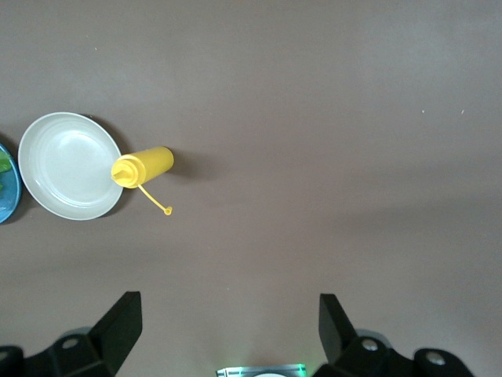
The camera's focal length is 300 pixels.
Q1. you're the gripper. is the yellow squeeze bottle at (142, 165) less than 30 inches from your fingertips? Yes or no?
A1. Yes.

